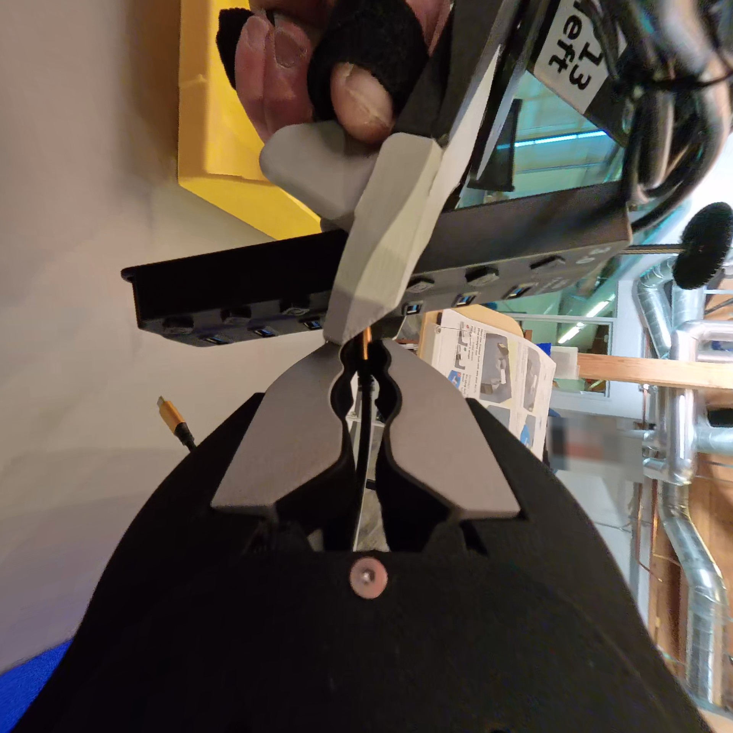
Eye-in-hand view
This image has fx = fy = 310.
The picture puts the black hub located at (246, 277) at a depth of 0.100 metres.
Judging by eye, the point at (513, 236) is 0.096 metres from the camera.
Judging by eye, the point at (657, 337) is 3.112 metres from the camera.
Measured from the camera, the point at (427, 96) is 0.078 metres away.
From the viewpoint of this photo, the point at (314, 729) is 0.036 metres away.
